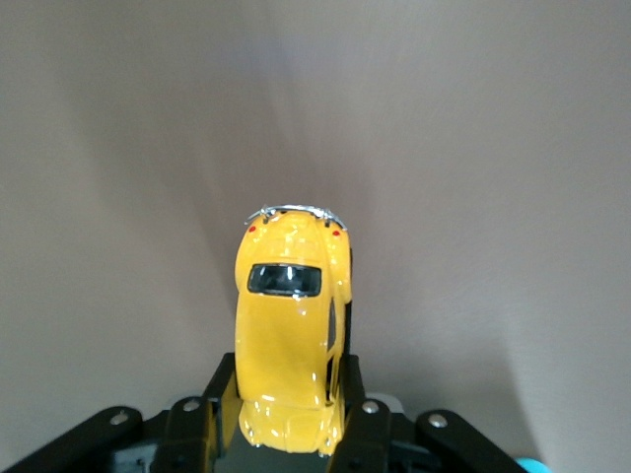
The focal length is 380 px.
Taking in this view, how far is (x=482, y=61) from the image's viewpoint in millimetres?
171

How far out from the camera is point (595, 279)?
18.8 cm

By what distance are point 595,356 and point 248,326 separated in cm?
18.2

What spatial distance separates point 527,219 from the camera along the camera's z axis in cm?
18.5

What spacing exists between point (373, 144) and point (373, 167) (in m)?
0.011

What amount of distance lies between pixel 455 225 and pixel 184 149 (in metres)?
0.142

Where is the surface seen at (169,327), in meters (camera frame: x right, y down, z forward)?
(-0.086, 0.052, 0.219)

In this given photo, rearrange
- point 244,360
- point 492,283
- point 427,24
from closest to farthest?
point 244,360, point 427,24, point 492,283

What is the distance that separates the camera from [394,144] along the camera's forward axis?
0.601ft

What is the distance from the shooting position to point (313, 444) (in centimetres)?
14.4

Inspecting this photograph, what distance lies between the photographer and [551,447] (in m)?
0.212

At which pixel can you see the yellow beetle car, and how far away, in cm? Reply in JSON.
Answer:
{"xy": [289, 336], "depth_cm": 13.5}

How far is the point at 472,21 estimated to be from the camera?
0.168m

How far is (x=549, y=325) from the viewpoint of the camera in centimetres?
19.6

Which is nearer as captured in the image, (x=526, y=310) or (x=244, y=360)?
(x=244, y=360)

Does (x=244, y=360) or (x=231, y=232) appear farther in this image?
(x=231, y=232)

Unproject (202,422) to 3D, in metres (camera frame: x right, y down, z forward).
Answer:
(-0.033, 0.053, 0.109)

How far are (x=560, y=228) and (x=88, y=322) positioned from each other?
263 mm
